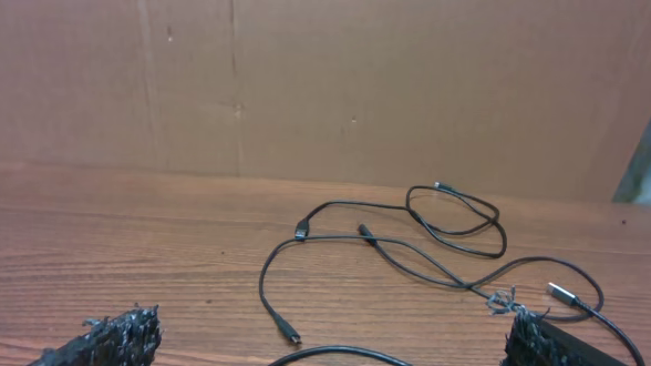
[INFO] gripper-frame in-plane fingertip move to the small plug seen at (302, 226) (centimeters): 5 to the left; 16 down
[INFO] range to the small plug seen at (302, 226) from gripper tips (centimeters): 39
